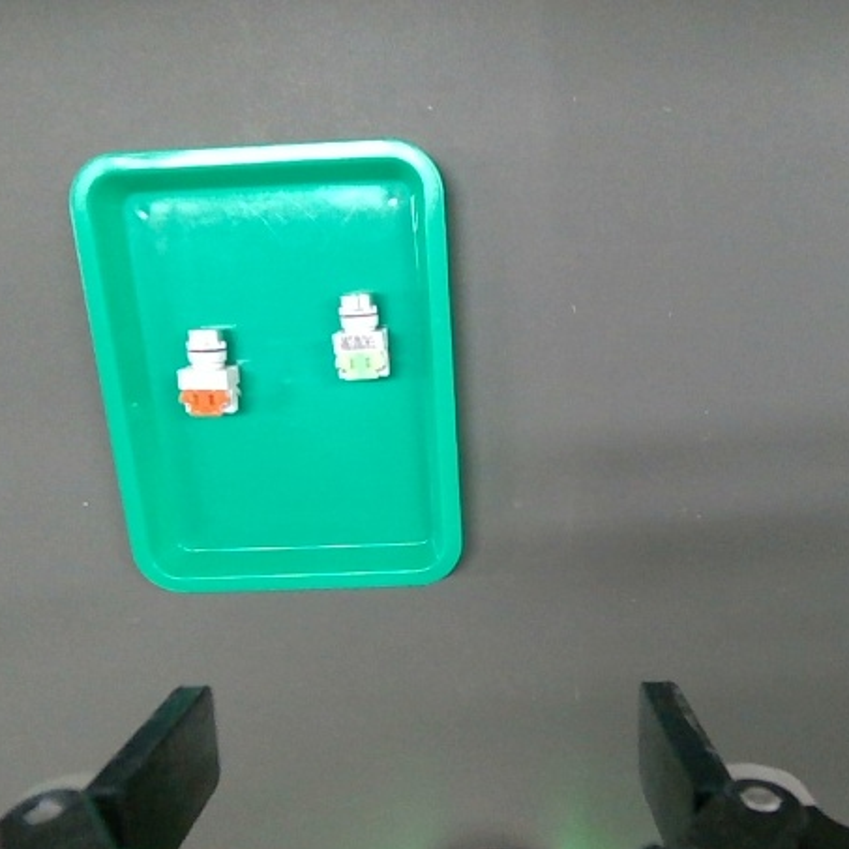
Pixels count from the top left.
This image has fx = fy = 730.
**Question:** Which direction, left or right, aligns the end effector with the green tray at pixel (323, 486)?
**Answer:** left

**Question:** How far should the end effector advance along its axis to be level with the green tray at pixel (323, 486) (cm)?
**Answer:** 42.5 cm

